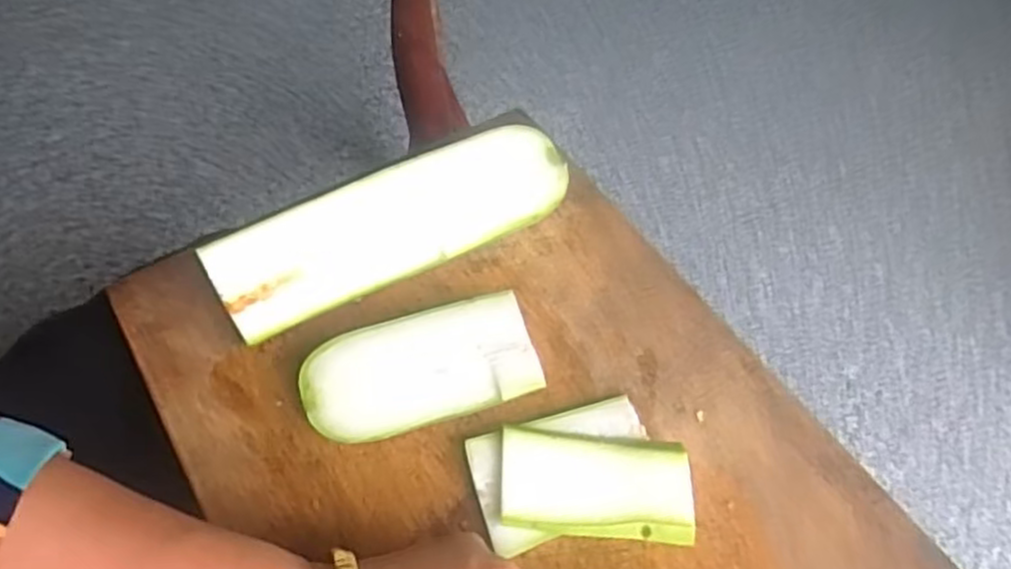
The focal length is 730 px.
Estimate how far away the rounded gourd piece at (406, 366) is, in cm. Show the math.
Edge pixels: (302, 406), (530, 337)
Real size ≈ 12.7 cm
Size in pixels = √((530 - 302)² + (406 - 337)²) = 238 px
Depth = focal length · real size / size in pixels = 730 · 12.7 / 238 = 39.0 cm
